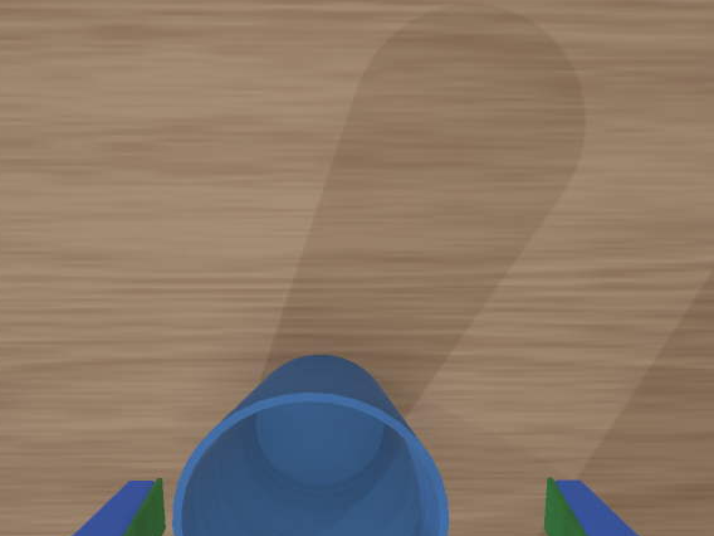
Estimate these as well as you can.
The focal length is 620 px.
Distance (the cup @ (x=312, y=485), the surface at (x=646, y=385))	0.160 metres
the surface at (x=685, y=351) depth estimate	0.283 metres
distance the surface at (x=279, y=329) to the surface at (x=265, y=351)	0.012 metres
camera range to the cup @ (x=312, y=485)	0.285 metres
the surface at (x=239, y=176) depth value	0.266 metres
